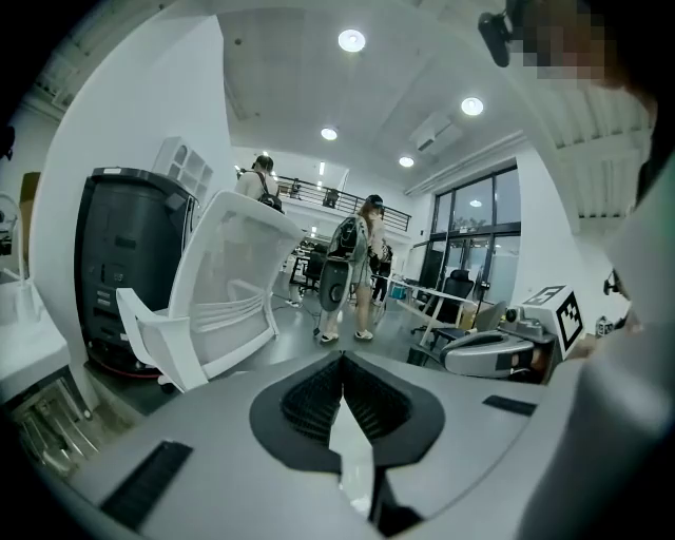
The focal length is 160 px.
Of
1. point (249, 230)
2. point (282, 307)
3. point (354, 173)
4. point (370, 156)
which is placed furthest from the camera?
point (354, 173)

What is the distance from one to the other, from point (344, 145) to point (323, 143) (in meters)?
0.74

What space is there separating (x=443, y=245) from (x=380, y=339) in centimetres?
462.7

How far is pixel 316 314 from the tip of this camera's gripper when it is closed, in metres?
2.27

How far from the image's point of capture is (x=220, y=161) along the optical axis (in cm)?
220.2

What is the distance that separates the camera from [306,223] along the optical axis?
5735mm

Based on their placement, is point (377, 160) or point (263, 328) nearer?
point (263, 328)

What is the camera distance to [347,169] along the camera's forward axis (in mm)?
5663

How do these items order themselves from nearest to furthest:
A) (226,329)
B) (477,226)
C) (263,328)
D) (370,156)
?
(226,329), (263,328), (477,226), (370,156)

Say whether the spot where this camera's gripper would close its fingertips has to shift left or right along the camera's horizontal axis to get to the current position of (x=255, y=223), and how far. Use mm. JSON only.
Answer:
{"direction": "left", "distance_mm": 225}

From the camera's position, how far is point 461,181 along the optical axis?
13.394 feet

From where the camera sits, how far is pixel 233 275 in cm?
41.5

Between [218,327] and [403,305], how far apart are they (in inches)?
89.82

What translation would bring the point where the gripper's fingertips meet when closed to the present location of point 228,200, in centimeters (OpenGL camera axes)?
(-23.5, 19.7, -15.6)

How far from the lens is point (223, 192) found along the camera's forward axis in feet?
0.81

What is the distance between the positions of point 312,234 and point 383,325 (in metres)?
4.44

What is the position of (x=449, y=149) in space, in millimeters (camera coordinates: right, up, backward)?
(3422, 3892, -3718)

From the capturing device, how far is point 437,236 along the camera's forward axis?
5.22m

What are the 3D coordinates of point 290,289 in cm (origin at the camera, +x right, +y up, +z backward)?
(-108.2, -37.0, -331.1)

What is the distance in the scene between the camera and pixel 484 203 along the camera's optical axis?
3477 mm

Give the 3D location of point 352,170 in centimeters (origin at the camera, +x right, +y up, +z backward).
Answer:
(45.8, 407.5, -573.8)

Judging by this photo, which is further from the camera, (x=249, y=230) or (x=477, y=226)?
(x=477, y=226)

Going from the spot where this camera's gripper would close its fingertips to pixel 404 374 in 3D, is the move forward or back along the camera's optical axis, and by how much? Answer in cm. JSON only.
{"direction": "back", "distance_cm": 4.1}

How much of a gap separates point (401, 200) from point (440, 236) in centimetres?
225.1

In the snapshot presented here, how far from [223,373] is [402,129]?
5.85m

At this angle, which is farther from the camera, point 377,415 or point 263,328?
point 263,328

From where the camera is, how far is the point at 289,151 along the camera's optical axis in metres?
5.10
